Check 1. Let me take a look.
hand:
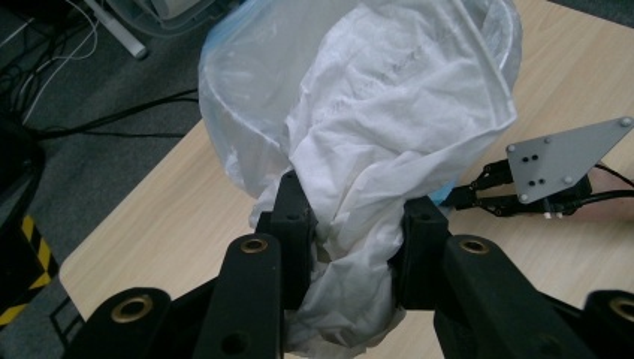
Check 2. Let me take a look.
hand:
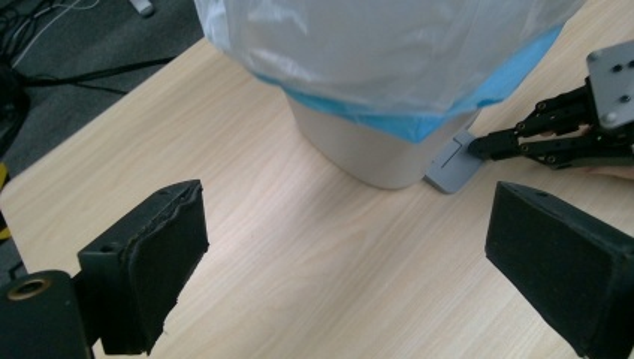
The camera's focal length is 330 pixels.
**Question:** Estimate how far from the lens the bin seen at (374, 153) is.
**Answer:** Approximately 276 mm

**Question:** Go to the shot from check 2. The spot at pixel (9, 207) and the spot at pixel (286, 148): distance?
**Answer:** Approximately 350 mm

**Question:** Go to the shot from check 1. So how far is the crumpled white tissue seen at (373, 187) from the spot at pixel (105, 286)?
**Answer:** Approximately 518 mm

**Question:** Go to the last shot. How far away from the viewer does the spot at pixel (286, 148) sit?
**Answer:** Approximately 377 mm

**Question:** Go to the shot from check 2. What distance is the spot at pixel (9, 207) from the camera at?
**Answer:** Approximately 396 mm

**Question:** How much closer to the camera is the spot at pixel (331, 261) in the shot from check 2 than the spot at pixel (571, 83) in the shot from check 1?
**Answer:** 130 mm

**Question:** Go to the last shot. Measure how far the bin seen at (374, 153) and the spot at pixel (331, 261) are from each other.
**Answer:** Approximately 117 mm

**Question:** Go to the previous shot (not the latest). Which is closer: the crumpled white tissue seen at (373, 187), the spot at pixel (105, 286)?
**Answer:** The crumpled white tissue seen at (373, 187)

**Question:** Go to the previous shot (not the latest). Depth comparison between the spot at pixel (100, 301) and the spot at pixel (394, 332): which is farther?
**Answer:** The spot at pixel (100, 301)

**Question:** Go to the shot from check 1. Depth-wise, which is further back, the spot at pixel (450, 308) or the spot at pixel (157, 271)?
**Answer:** The spot at pixel (157, 271)

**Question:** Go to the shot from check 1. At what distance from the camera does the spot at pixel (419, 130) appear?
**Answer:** Approximately 89 mm

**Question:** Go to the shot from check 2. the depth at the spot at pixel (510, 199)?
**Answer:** Approximately 85 mm

